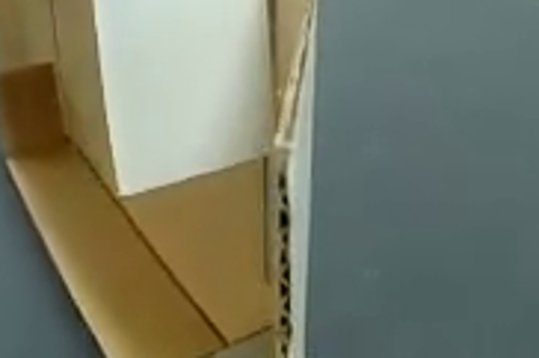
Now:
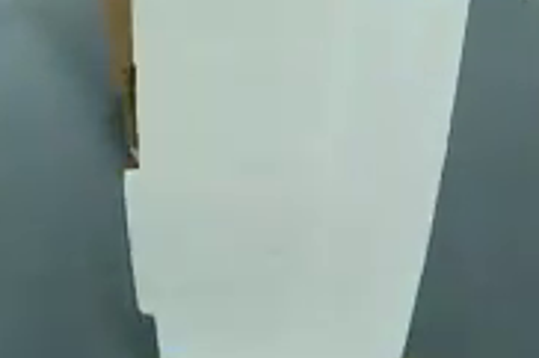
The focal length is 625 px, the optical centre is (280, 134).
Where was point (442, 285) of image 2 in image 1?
[329, 288]
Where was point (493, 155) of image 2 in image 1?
[390, 136]
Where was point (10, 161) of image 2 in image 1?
out of view
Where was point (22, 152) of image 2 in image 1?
out of view
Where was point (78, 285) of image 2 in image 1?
out of view
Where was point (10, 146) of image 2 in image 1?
out of view
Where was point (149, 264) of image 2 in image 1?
moved
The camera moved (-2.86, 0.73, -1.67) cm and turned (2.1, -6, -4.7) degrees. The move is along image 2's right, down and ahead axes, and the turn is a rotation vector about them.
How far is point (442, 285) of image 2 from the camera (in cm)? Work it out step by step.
Match in image 1: (329, 288)
Lens distortion: too large to triangulate
Depth ≈ 24.1 cm
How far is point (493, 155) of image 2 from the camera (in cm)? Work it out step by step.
Match in image 1: (390, 136)
Lens distortion: too large to triangulate
Depth ≈ 34.3 cm
